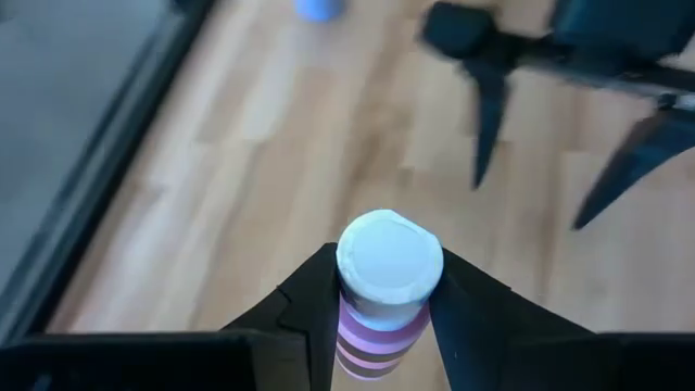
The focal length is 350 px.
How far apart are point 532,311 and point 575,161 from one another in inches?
11.02

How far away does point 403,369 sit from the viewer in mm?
259

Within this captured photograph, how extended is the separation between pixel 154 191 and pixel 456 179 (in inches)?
11.40

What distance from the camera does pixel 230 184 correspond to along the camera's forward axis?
0.34 m

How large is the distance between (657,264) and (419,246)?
0.27 metres

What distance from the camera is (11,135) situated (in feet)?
1.32

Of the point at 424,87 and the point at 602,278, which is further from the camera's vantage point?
the point at 424,87

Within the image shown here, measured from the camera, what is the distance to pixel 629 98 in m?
0.30

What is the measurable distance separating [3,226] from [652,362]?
49.8cm

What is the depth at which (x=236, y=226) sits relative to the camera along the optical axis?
0.32m

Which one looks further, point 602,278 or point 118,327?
point 118,327

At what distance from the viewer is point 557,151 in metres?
0.30

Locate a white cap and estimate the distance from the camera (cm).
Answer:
[389, 259], 8.9 cm

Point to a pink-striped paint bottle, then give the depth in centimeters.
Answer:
[377, 339], 10.0 centimeters

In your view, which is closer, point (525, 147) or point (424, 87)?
point (525, 147)

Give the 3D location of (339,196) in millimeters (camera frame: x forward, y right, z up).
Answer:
(316, -10, 2)

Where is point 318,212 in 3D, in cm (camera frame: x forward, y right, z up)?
(31.4, -2.8, -1.2)

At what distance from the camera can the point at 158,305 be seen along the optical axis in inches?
12.05

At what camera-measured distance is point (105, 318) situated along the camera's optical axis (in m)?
0.31
